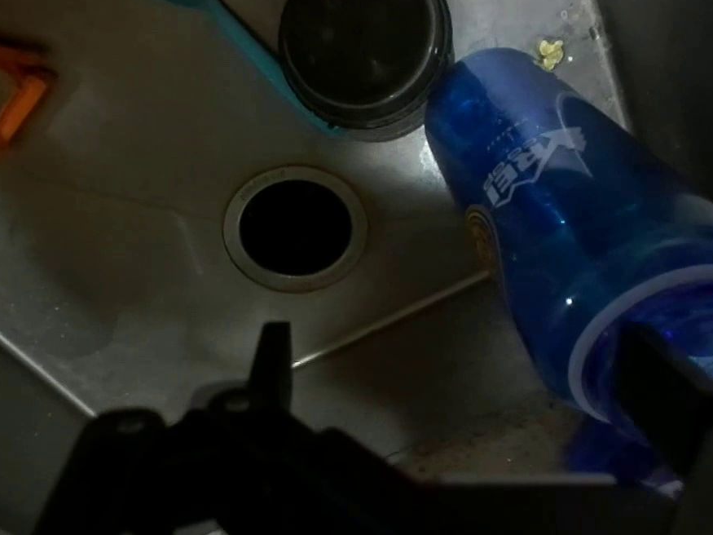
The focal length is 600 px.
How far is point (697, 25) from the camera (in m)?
0.294
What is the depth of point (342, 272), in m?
0.502
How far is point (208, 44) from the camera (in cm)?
39.5
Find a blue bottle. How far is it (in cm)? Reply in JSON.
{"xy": [611, 249], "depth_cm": 20.7}
